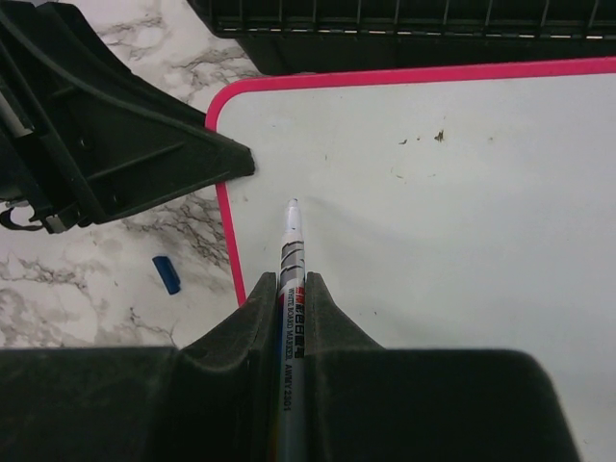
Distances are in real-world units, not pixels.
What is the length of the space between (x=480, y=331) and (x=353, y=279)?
75 mm

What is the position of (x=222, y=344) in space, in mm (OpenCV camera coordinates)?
(-19, 24, 82)

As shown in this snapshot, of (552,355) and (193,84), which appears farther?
(193,84)

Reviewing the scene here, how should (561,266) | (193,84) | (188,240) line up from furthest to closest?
(193,84), (188,240), (561,266)

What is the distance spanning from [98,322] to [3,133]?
0.927 ft

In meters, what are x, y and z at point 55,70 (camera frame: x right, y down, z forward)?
(-0.109, -0.069, 0.159)

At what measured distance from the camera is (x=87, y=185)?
0.18 meters

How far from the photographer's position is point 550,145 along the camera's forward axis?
0.564 ft

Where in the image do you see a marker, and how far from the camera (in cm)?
[290, 279], 13.3 cm

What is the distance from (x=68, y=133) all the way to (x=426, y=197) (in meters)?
0.18

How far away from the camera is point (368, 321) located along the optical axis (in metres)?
0.22

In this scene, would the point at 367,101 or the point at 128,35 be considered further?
the point at 128,35

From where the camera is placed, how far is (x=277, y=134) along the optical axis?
198mm

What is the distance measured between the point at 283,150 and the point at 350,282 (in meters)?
0.08

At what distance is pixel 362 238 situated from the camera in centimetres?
21.3

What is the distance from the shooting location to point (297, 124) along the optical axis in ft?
0.65

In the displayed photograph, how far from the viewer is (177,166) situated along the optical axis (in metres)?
0.19

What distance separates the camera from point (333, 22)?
10.15 inches
